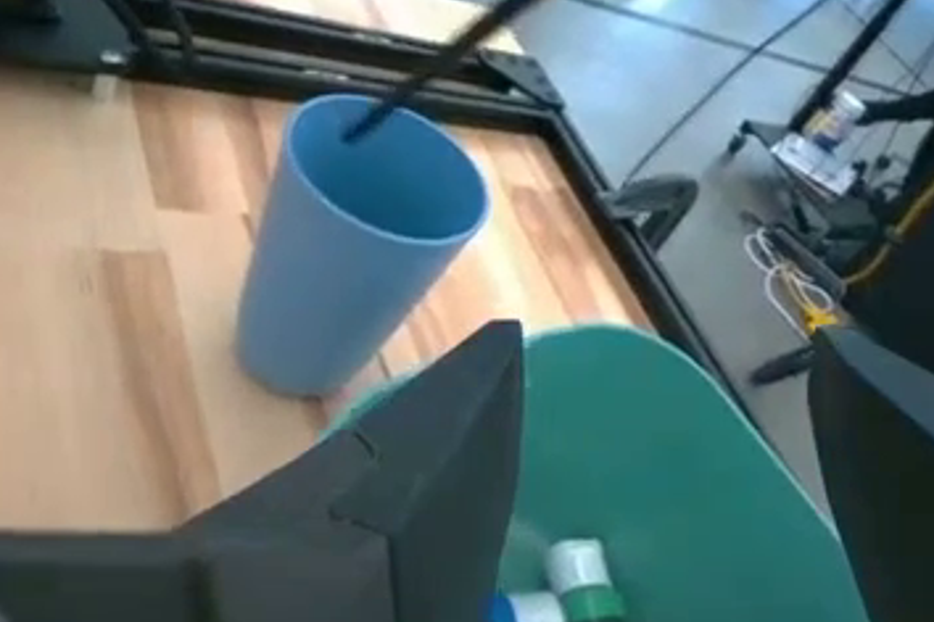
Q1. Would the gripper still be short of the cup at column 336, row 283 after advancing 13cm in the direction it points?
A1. Yes.

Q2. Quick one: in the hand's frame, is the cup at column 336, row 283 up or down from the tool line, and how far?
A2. 7.9cm down.

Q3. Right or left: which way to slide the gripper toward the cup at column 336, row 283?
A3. Left.

